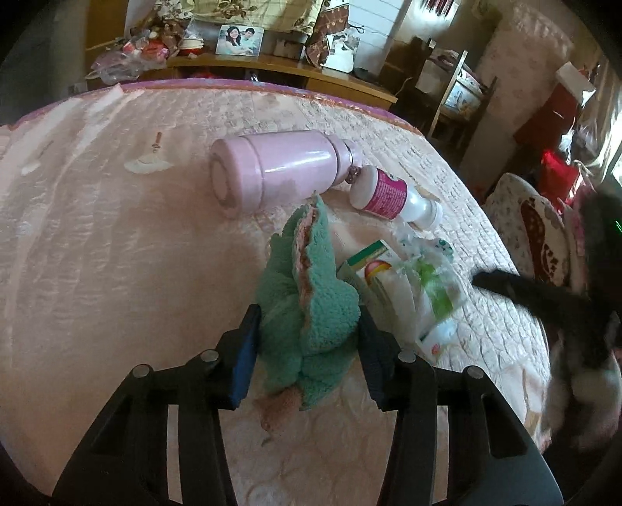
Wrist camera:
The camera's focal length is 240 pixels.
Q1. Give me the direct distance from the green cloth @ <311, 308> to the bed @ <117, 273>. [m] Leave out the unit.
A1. 0.156

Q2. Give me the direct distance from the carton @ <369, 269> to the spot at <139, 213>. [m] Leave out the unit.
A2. 0.205

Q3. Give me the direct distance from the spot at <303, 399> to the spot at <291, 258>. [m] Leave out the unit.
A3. 0.070

